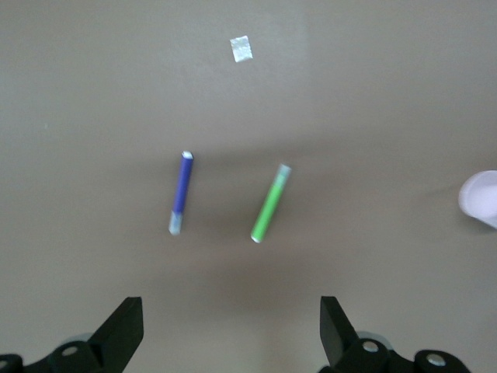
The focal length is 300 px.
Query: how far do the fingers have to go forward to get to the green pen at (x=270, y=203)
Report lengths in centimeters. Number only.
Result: 30.7
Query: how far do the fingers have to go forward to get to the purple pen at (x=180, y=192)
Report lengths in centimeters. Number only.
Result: 30.2
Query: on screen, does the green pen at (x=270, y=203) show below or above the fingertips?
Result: above
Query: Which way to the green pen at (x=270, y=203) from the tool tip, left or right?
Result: right
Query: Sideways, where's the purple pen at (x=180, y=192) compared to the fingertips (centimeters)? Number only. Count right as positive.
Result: -9.8
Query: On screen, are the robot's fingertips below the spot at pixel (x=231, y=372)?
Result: no
